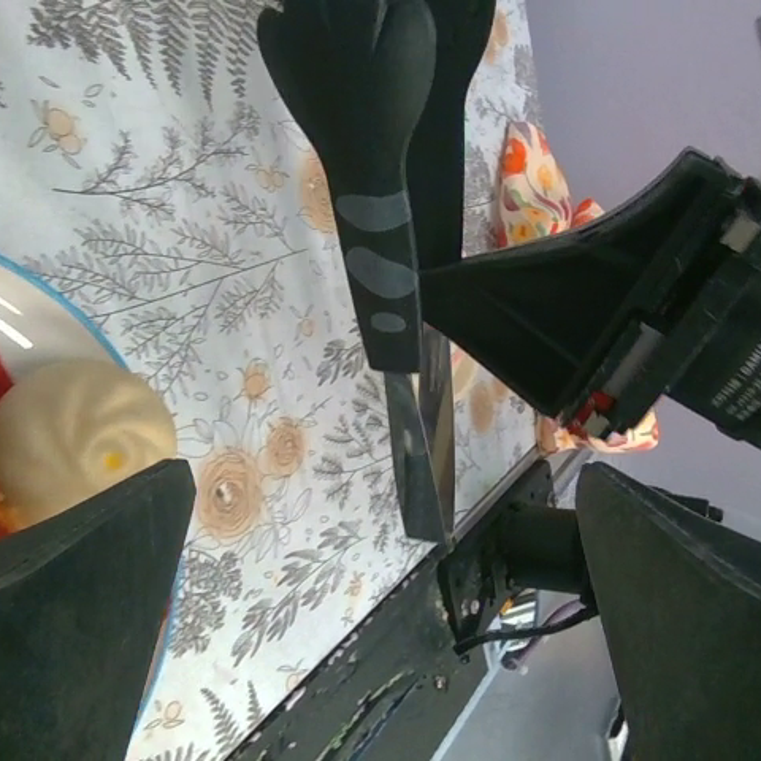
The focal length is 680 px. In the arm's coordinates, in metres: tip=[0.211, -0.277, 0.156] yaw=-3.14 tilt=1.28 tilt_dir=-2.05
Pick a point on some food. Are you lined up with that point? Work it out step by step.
Food: at (81, 428)
Going straight down, the gripper lands at: (21, 474)
Offset right in the image: about -0.007 m (as if seen from straight overhead; perspective puts the point's pixel right of the landing spot)
Offset up in the image: about 0.014 m
Image right, in the arm's axes = (cos(yaw), sin(yaw)) = (cos(-3.14), sin(-3.14)) = (-1.000, -0.002)
Image up, in the arm's axes = (-sin(yaw), cos(yaw)) = (0.002, -1.000)
Move = offset right * image right + offset up * image up = -0.007 * (-1.000, -0.002) + 0.014 * (0.002, -1.000) = (0.007, -0.014) m
Target = tip + move = (0.211, -0.277) + (0.007, -0.014) = (0.218, -0.291) m
Distance to move = sqrt(0.007^2 + (-0.014)^2) = 0.016 m
Lined up (within 0.02 m)? 0.016 < 0.02, so yes
